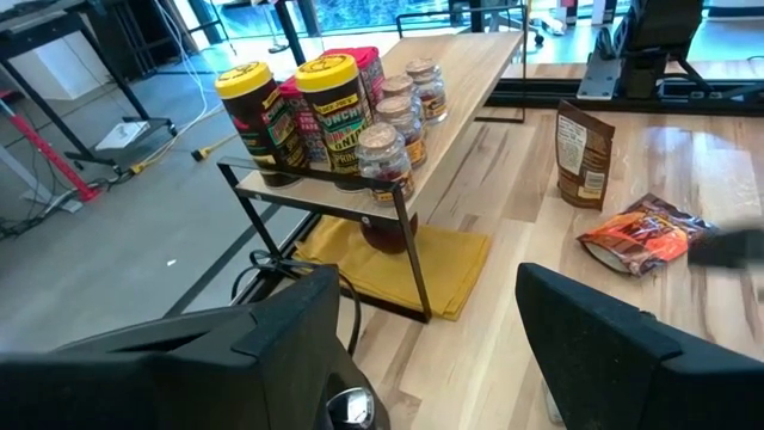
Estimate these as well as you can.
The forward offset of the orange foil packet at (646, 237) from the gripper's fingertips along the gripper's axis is 27.6 cm.
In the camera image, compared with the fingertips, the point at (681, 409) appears lower.
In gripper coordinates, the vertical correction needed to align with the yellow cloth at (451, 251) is 13.7 cm down.
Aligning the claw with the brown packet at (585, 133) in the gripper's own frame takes 20.3 cm right and 0.1 cm up.
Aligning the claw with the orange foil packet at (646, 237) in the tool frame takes 26.3 cm right and 10.0 cm down.
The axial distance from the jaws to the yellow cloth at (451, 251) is 32.1 cm.
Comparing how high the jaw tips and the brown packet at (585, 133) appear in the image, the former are lower.
